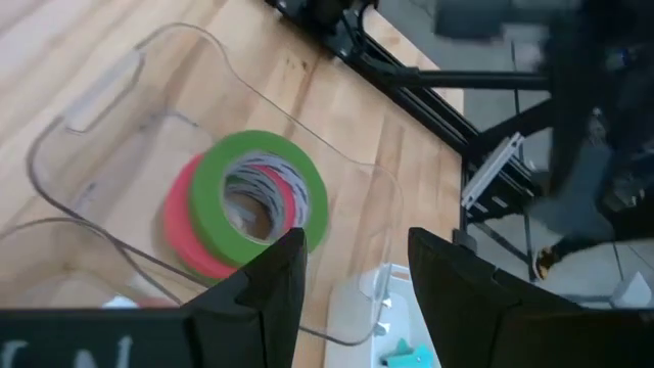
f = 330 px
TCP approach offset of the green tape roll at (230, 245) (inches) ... 5
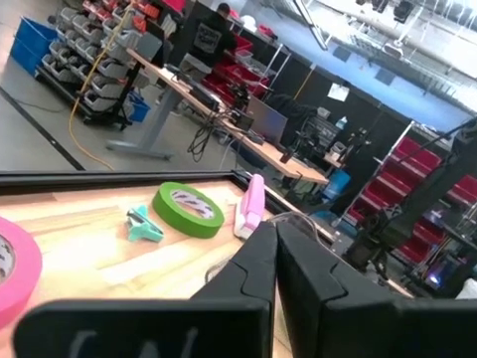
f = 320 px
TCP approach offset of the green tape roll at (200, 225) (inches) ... 13
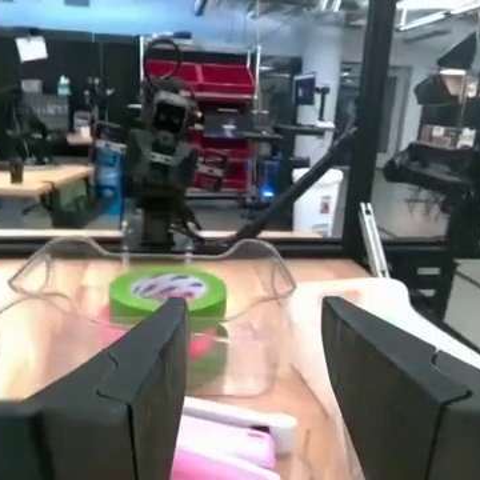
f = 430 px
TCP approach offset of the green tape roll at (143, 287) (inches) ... 13
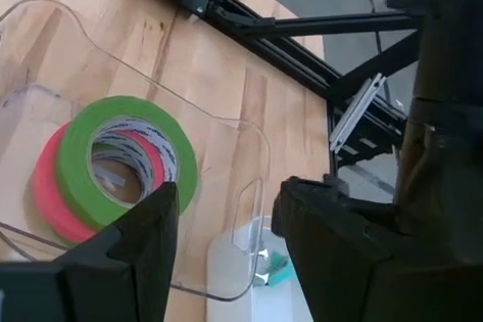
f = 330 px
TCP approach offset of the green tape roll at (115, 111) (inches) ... 7
